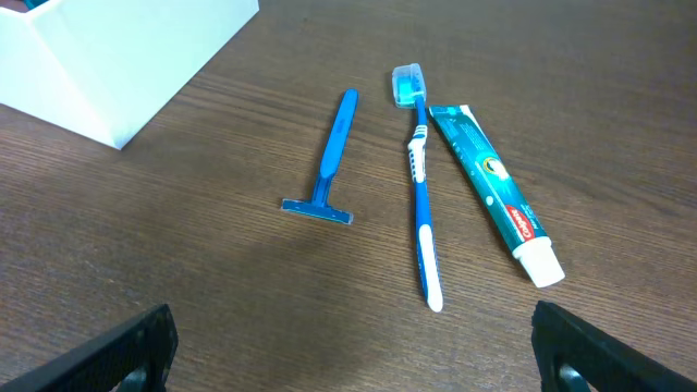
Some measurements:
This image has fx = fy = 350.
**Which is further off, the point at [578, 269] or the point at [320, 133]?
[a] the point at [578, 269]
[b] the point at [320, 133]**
b

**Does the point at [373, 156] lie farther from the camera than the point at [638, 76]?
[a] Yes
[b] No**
b

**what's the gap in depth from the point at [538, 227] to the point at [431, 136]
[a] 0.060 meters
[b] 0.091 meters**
a

